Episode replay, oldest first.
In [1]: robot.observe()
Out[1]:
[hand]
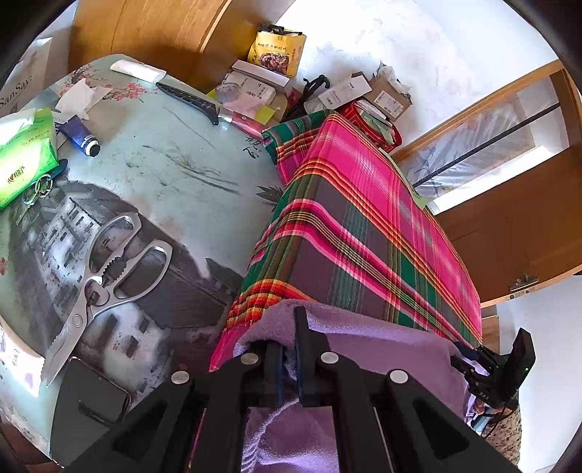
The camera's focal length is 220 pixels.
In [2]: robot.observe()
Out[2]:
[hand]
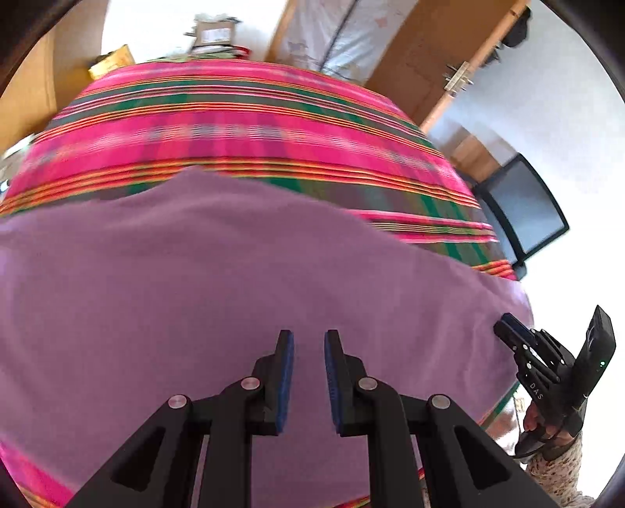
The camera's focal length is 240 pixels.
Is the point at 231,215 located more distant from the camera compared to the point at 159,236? Yes.
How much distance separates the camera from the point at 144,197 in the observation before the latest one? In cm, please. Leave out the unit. 22.1
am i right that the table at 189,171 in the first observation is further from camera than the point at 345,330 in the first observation Yes.
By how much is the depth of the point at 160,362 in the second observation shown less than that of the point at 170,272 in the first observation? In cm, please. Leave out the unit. 10.7
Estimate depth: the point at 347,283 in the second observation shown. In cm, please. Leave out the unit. 17.4
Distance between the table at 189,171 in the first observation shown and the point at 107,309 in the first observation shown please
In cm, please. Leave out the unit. 20.1
